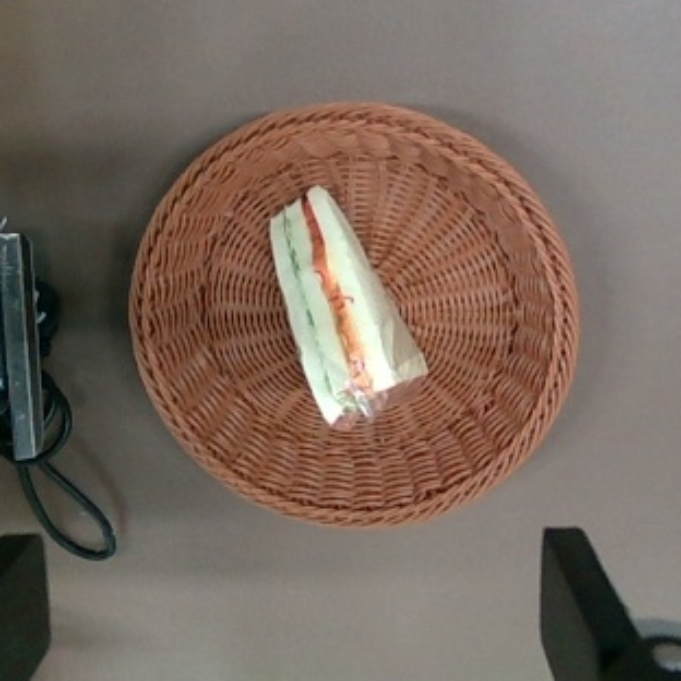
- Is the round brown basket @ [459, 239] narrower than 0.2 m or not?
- no
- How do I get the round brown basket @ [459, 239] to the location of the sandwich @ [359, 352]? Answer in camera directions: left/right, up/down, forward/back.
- left by 0.063 m, down by 0.068 m, back by 0.082 m
